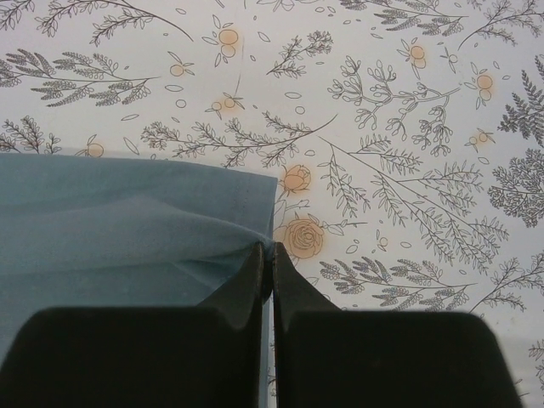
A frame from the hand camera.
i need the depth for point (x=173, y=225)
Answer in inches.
7.9 inches.
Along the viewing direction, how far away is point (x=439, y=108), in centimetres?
24.6 centimetres.
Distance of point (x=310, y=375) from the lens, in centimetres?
3.1 centimetres.
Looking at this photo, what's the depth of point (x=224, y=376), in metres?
0.045 metres.
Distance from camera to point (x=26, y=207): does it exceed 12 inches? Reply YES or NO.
NO.
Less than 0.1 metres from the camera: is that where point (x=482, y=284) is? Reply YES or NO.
NO.
